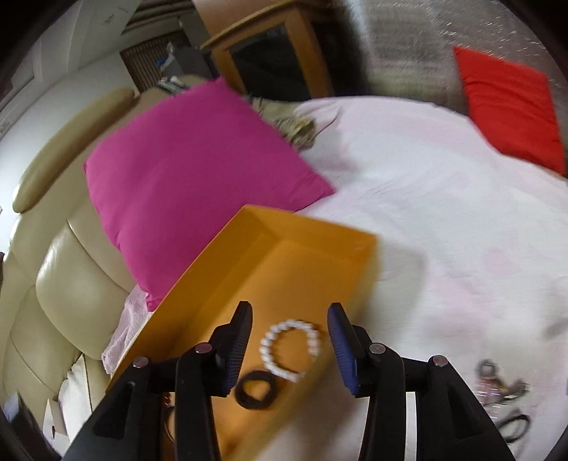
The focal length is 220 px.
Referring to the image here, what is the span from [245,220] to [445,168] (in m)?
0.36

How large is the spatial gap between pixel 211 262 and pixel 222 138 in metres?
0.20

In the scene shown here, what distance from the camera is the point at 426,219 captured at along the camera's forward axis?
0.845ft

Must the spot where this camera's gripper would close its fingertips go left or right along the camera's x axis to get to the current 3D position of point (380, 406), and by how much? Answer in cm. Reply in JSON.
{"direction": "right", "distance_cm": 2.6}

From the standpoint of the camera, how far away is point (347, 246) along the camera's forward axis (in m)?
0.23

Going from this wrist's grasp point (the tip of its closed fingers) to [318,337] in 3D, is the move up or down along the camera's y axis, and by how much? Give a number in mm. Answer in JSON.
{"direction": "down", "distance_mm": 51}

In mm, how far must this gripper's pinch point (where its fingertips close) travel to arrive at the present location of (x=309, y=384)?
85

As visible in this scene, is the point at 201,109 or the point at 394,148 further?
the point at 394,148

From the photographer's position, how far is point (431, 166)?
0.31 meters

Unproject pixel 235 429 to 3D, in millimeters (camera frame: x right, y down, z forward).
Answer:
(-54, 188, 166)

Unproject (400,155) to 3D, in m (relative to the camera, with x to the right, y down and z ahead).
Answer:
(0.214, -0.179, 0.346)

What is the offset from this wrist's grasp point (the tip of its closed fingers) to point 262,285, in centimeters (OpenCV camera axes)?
(-3.4, 1.0, 14.7)

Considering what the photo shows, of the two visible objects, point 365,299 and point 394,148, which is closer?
point 365,299

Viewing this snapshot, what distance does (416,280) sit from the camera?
20.9 centimetres

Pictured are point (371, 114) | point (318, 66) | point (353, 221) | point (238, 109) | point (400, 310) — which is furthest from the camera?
point (318, 66)

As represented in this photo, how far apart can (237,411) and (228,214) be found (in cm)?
25.5

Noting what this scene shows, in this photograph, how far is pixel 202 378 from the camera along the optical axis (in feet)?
0.20

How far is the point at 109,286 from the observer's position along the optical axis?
12.94 inches

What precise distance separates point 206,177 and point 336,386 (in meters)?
0.31

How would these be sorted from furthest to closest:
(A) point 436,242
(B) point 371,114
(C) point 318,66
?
(C) point 318,66
(B) point 371,114
(A) point 436,242

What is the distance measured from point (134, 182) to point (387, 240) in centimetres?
37.2

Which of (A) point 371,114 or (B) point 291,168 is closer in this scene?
(B) point 291,168

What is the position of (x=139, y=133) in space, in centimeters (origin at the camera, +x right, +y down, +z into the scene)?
(-25.5, -20.0, 27.1)

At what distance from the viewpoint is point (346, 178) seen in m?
0.40

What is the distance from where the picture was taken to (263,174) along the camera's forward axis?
12.68 inches

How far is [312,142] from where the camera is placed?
426 millimetres

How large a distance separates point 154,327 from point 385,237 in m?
0.32
